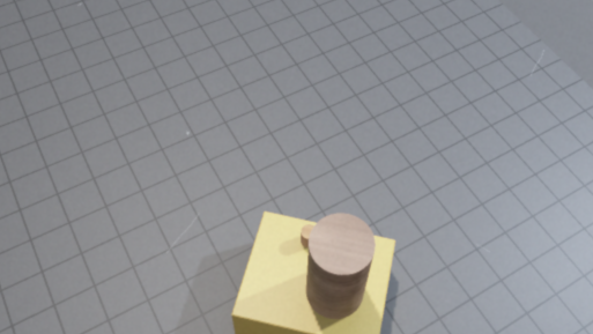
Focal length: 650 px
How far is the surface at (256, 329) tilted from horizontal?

90°.

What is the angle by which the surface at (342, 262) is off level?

0°.

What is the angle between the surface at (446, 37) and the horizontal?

0°.

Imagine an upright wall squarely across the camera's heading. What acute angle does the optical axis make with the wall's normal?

58°.

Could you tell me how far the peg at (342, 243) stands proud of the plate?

53 mm.

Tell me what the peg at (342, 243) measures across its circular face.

29 mm.

